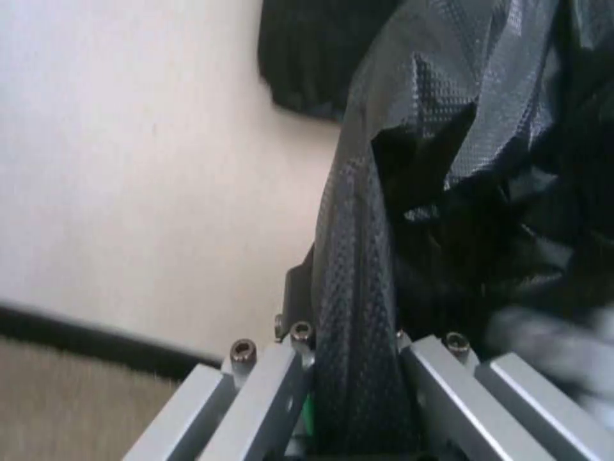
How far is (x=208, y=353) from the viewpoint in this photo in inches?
20.20

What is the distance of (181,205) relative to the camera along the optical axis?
1.324 feet

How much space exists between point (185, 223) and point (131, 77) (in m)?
0.144

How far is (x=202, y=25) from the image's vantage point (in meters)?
0.318

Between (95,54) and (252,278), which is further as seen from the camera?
(252,278)

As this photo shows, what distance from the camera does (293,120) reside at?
0.366 meters

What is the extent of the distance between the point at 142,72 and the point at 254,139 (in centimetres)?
13.0

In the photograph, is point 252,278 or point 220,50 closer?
point 220,50

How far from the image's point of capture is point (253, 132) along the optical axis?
369mm

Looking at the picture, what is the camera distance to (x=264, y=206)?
41.0cm

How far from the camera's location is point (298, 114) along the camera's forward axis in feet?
1.194

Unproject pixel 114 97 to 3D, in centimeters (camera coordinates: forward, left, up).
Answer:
(34.4, 21.4, 11.5)

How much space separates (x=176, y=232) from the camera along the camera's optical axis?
0.420 metres

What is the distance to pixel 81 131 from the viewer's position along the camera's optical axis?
0.357 meters

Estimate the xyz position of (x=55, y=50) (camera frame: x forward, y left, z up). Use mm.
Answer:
(319, 259, 143)

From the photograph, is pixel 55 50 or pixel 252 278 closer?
pixel 55 50

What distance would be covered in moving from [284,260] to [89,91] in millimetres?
275

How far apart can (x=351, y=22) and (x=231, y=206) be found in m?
0.217

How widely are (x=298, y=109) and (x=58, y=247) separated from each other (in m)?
0.354

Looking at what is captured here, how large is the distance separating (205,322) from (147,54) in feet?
0.958

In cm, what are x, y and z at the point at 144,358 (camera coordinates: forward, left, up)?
(51.0, 26.5, -15.2)
